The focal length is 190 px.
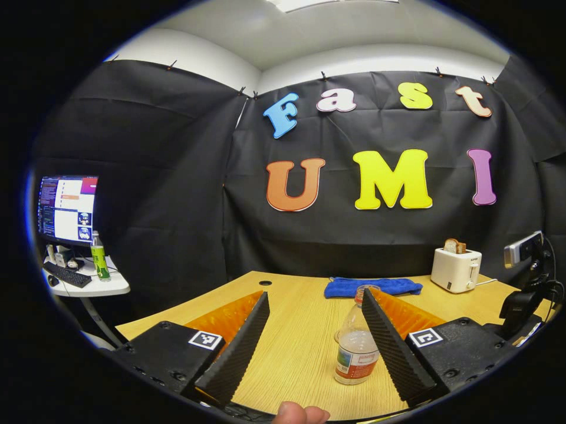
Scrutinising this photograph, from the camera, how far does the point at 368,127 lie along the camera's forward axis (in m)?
0.744

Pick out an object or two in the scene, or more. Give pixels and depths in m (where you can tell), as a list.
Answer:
- stand [522,305]
- monitor [67,209]
- clear water bottle [356,351]
- wooden table [295,330]: 0.344 m

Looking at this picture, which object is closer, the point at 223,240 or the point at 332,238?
the point at 332,238

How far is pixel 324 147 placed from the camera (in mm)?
825

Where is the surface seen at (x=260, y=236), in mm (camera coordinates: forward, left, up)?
(865, 105, -127)

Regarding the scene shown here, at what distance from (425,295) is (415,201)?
41.6 cm

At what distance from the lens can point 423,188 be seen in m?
0.596

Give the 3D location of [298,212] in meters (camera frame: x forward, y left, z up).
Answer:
(0.809, -0.067, -0.001)

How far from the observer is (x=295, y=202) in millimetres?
823

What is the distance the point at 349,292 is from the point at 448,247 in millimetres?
394

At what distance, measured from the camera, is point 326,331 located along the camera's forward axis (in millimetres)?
328

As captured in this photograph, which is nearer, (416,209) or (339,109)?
(416,209)

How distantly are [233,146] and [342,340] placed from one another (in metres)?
1.145

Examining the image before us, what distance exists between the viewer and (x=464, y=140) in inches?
19.62

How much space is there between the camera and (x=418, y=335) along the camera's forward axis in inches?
2.00

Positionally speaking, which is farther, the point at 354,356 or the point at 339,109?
the point at 339,109

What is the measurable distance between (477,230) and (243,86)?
1.845 metres

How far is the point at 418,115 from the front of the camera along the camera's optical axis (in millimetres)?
630
